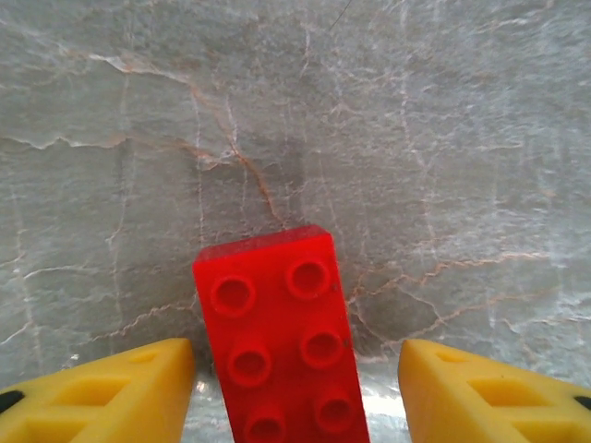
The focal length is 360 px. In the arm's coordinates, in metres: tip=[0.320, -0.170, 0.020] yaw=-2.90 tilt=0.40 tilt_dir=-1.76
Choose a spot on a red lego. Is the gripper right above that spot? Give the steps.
Red lego: pixel (277, 342)
Going straight down, the gripper lands at: (295, 356)
Offset right in the image ~ -0.006 m
Offset up in the image ~ 0.009 m
Image right, in the arm's axes = (cos(yaw), sin(yaw)) = (cos(-2.90), sin(-2.90)) = (-0.971, -0.239)
Image up, in the arm's axes = (-sin(yaw), cos(yaw)) = (0.239, -0.971)
Move = offset right * image right + offset up * image up = -0.006 * (-0.971, -0.239) + 0.009 * (0.239, -0.971) = (0.008, -0.007) m
Target = tip + move = (0.320, -0.170) + (0.008, -0.007) = (0.328, -0.177) m
Length of the move = sqrt(0.008**2 + (-0.007)**2) = 0.011 m
Lined up (within 0.02 m)? 0.011 < 0.02, so yes
